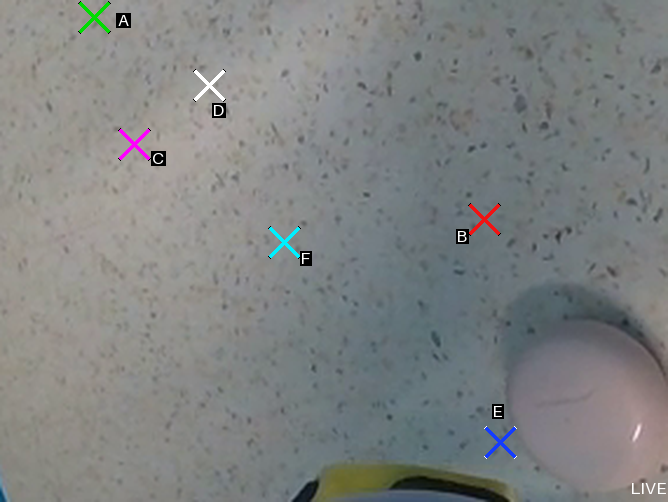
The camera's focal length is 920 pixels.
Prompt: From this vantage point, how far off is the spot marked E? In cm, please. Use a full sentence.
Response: The camera depth at the spot marked E is 29.6cm.

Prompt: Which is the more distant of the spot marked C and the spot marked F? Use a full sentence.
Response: Comparing how far the spot marked C and the spot marked F are from the camera, the farther is the spot marked C.

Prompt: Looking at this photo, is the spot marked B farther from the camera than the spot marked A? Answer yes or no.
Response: No.

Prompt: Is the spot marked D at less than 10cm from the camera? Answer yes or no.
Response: No.

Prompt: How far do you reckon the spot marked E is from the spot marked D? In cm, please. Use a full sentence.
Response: The segment joining the spot marked E and the spot marked D has a length of 17.2cm.

